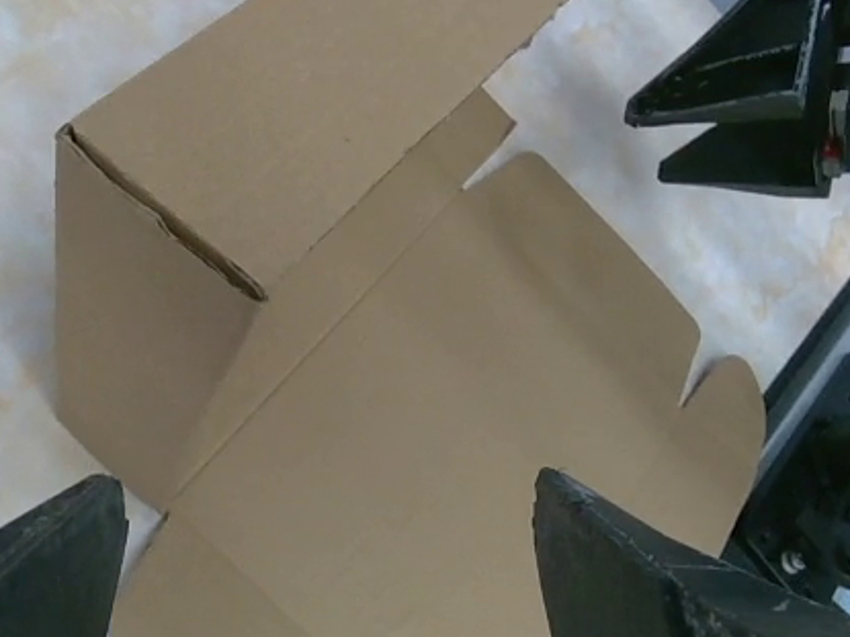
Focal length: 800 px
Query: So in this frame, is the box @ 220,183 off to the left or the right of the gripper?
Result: left
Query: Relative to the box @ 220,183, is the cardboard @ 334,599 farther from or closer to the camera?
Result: farther
